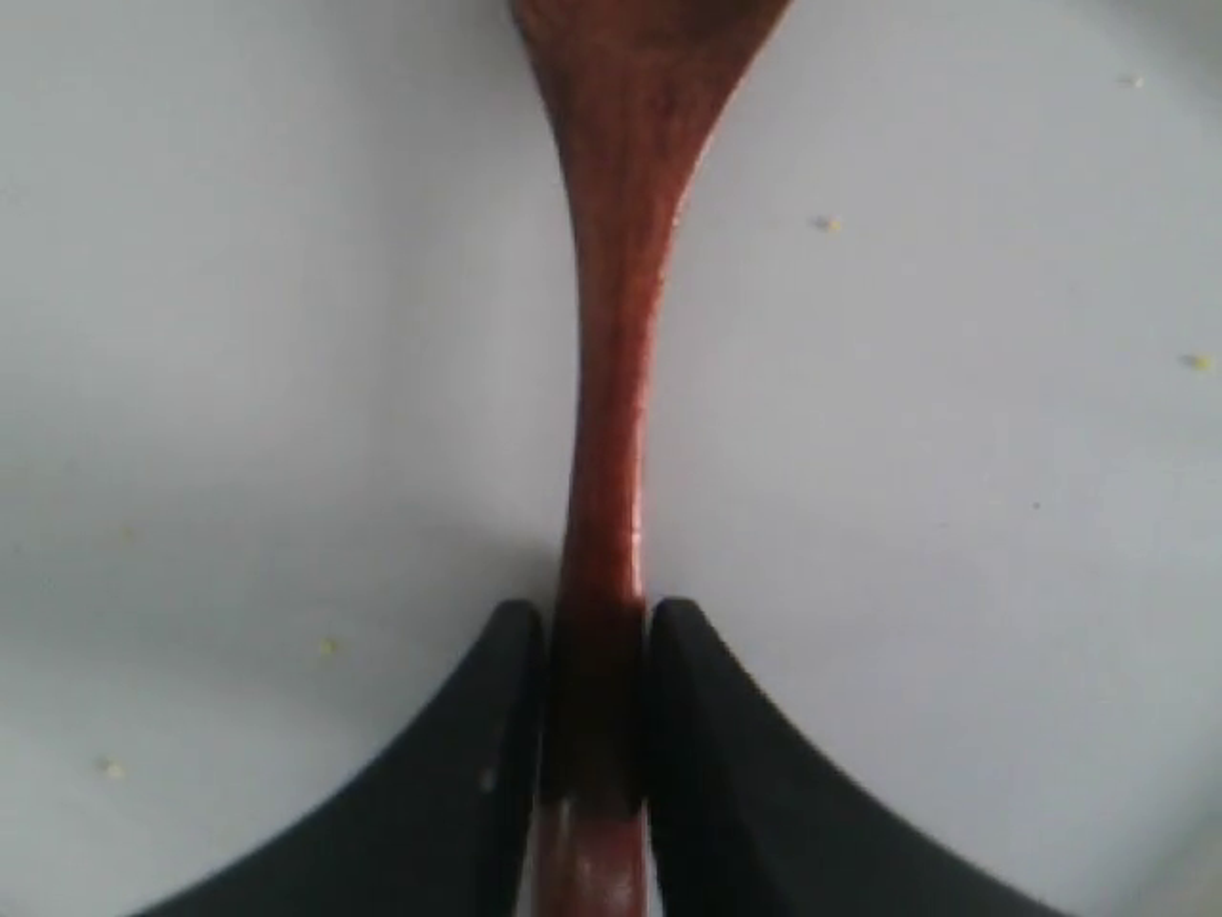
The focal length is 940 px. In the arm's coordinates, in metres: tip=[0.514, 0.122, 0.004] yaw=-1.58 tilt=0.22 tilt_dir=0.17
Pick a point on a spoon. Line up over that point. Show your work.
Spoon: pixel (638, 75)
Where the gripper would land: (602, 669)
Error right in the image ~ 0.002 m
Error up in the image ~ 0.070 m
Image right, in the arm's axes = (cos(yaw), sin(yaw)) = (cos(-1.58), sin(-1.58)) = (-0.009, -1.000)
Image up, in the arm's axes = (-sin(yaw), cos(yaw)) = (1.000, -0.009)
Move = error right * image right + error up * image up = 0.002 * (-0.009, -1.000) + 0.070 * (1.000, -0.009) = (0.070, -0.003) m
Goal = tip + move = (0.514, 0.122) + (0.070, -0.003) = (0.584, 0.119) m
Distance to move = sqrt(0.070**2 + (-0.003)**2) = 0.070 m
Lined up already (within 0.02 m)? 0.070 >= 0.02, so no
